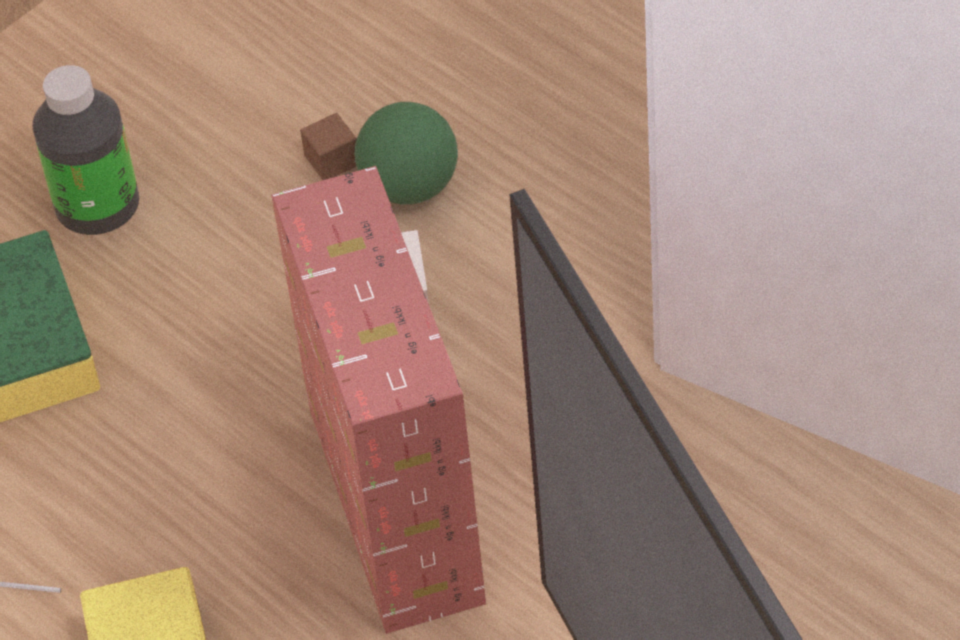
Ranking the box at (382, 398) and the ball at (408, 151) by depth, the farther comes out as the ball.
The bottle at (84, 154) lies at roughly 1.88 meters from the camera.
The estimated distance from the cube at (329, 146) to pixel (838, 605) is 0.46 meters.
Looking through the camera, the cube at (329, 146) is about 1.94 meters away.
